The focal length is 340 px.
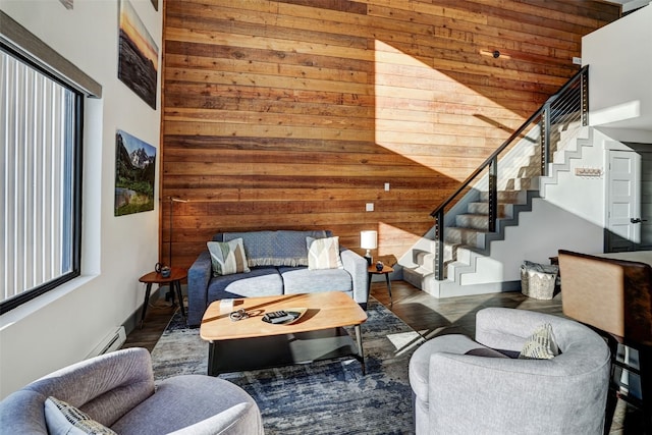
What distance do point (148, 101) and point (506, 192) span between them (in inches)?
201

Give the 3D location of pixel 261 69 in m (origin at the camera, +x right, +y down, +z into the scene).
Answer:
(-0.85, -1.95, 4.45)

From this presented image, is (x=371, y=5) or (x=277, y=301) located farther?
(x=371, y=5)

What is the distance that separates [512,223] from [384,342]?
2815 millimetres

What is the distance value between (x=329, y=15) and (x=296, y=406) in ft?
15.5

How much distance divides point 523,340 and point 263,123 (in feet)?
12.5

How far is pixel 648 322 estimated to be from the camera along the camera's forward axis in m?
1.81

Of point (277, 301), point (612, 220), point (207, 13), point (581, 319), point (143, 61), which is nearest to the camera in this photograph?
point (581, 319)

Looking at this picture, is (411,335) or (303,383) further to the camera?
(411,335)

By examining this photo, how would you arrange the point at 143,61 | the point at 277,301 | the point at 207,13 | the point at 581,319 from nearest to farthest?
the point at 581,319, the point at 277,301, the point at 143,61, the point at 207,13

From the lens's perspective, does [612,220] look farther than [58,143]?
Yes

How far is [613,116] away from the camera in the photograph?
4574 millimetres

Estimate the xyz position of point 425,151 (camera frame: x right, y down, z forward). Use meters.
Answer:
(1.51, -1.01, 5.13)

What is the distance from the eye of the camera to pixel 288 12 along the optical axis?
4.50 metres

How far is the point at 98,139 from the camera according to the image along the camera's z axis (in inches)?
102

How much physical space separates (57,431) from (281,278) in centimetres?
274

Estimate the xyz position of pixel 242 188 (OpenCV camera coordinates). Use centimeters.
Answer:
(-111, -38, 450)

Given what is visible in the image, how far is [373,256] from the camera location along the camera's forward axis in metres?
5.06

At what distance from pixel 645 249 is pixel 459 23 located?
4463 mm

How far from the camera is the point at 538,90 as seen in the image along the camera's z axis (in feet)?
18.7

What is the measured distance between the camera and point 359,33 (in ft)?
15.6

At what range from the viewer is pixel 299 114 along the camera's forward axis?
15.1 ft

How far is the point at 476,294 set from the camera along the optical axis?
444 cm
